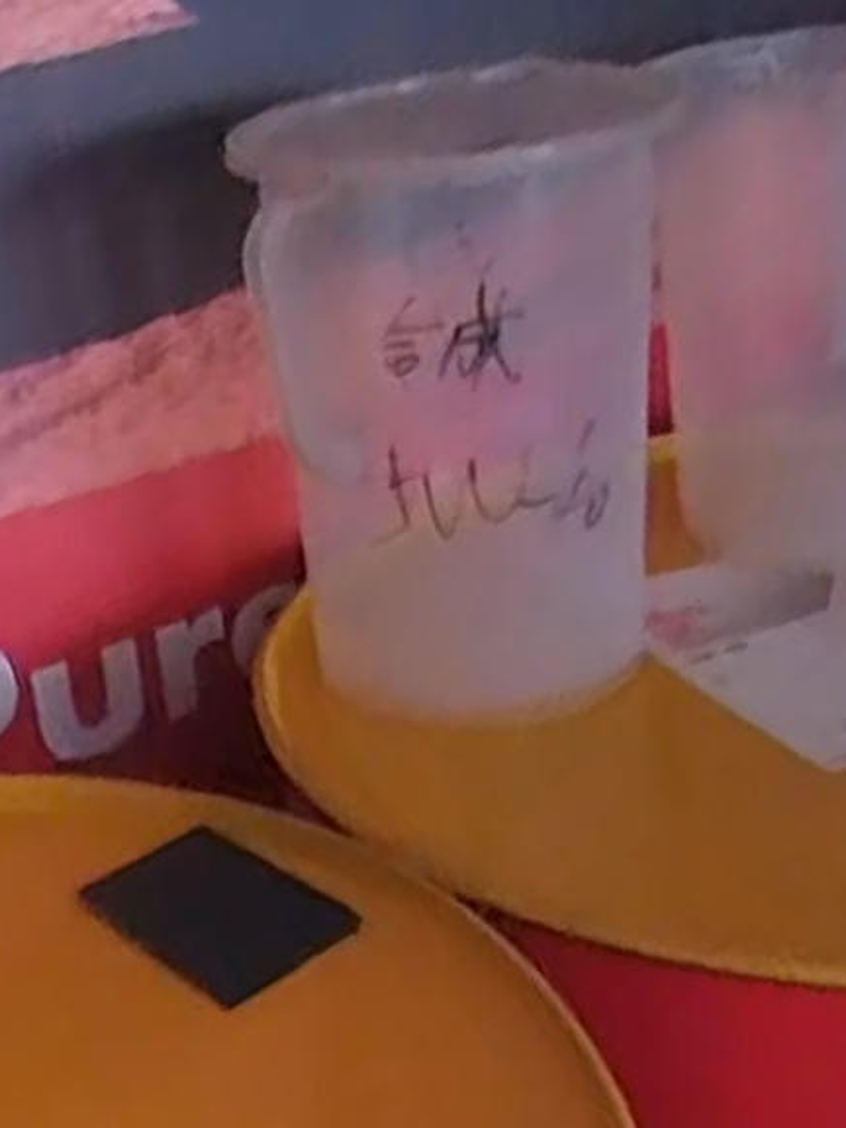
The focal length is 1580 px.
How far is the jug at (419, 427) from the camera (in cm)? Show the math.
Opposite edges: (447, 72), (447, 717)
True size ≈ 29.5 cm
Apparent size = 717 - 72 = 645 px
Depth = focal length · true size / apparent size = 1580 · 29.5 / 645 = 72.3 cm
